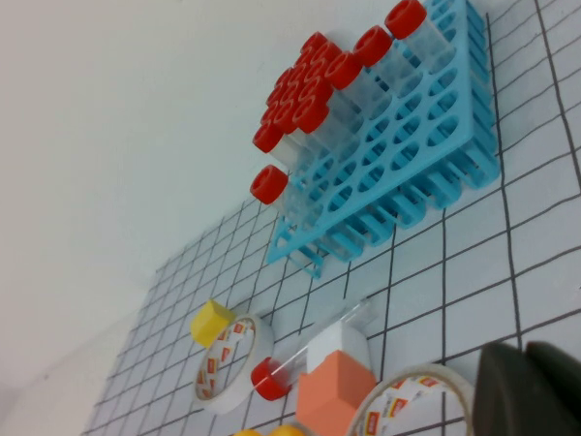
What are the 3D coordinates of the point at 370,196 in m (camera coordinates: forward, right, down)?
(0.412, 0.056, -0.015)

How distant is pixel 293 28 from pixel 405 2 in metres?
0.217

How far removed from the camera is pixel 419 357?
35.6 cm

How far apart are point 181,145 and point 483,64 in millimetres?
420

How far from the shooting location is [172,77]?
70.4 cm

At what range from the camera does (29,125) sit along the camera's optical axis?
0.790 metres

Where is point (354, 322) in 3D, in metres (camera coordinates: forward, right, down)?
(0.420, 0.046, 0.075)

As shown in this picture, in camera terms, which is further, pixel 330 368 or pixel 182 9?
pixel 182 9

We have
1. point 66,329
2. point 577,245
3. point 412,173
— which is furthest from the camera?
point 66,329

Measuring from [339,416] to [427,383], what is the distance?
0.057 meters

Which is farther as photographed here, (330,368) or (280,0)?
(280,0)

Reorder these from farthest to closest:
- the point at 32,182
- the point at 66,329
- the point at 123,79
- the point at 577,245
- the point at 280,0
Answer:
1. the point at 66,329
2. the point at 32,182
3. the point at 123,79
4. the point at 280,0
5. the point at 577,245

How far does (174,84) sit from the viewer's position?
0.711 meters

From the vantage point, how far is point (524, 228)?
35.3cm

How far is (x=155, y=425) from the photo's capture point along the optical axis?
0.592 m

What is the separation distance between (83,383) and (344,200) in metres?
0.673

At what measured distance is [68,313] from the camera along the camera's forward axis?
3.561 feet

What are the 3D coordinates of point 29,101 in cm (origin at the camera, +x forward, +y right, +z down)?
(76.3, -33.9, -15.2)

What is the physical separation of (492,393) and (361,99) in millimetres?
395

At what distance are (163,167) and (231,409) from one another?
1.342 ft

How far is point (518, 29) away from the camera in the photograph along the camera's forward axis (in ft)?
1.596

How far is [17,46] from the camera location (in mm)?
709

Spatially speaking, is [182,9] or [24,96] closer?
[182,9]
